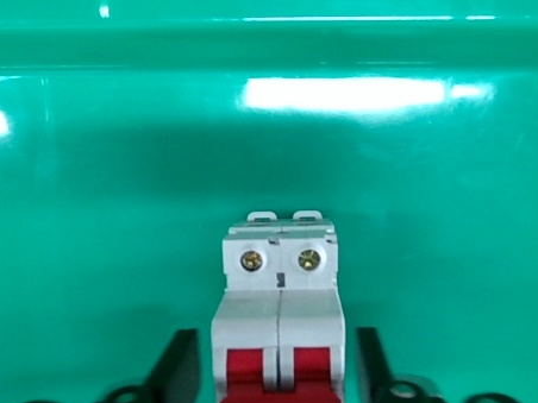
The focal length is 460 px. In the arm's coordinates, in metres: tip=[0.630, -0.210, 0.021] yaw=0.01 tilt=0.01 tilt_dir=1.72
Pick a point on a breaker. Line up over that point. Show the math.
Breaker: at (277, 326)
Spot straight below the gripper: (276, 350)
Error right in the picture ≈ 0.003 m
Error up in the picture ≈ 0.023 m
Picture right, in the arm's axes = (cos(yaw), sin(yaw)) = (cos(0.01), sin(0.01)) = (1.000, 0.010)
Picture up, in the arm's axes = (-sin(yaw), cos(yaw)) = (-0.010, 1.000)
Move = error right * picture right + error up * picture up = 0.003 * (1.000, 0.010) + 0.023 * (-0.010, 1.000) = (0.003, 0.023) m
Goal = tip + move = (0.630, -0.210) + (0.003, 0.023) = (0.633, -0.187) m
Length of the move = sqrt(0.003^2 + 0.023^2) = 0.023 m
Already lined up (within 0.02 m)? 0.023 >= 0.02, so no
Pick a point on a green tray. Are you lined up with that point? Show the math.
Green tray: at (485, 133)
Spot straight below the gripper: (276, 350)
Error right in the picture ≈ 0.081 m
Error up in the picture ≈ 0.075 m
Picture right, in the arm's axes = (cos(yaw), sin(yaw)) = (cos(0.01), sin(0.01)) = (1.000, 0.010)
Picture up, in the arm's axes = (-sin(yaw), cos(yaw)) = (-0.010, 1.000)
Move = error right * picture right + error up * picture up = 0.081 * (1.000, 0.010) + 0.075 * (-0.010, 1.000) = (0.080, 0.076) m
Goal = tip + move = (0.630, -0.210) + (0.080, 0.076) = (0.710, -0.134) m
Length of the move = sqrt(0.080^2 + 0.076^2) = 0.110 m
Lined up (within 0.02 m)? 0.110 >= 0.02, so no
